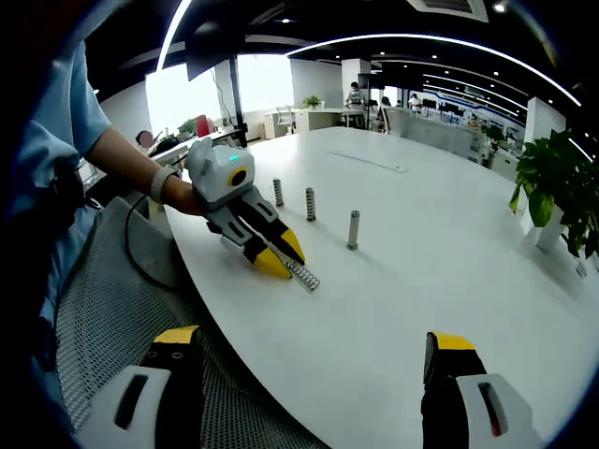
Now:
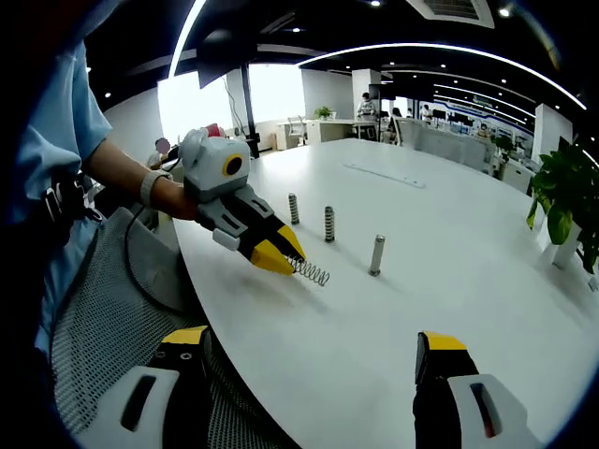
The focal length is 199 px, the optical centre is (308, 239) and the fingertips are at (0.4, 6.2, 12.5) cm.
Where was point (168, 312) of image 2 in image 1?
[163, 289]
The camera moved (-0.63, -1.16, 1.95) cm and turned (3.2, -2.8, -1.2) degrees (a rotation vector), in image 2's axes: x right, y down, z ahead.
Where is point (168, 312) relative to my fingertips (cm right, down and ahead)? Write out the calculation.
Match in image 1: (163, 289)
Lens distortion: too large to triangulate
Depth by eye ≈ 19.8 cm
Right of the camera ≈ -18.3 cm
Down from the camera ≈ 9.6 cm
From the fingertips = (right, down, depth) - fingertips = (-18.3, 9.6, 19.8) - (0.4, 6.2, 12.5) = (-18.7, 3.4, 7.3) cm
Between the fingers? no
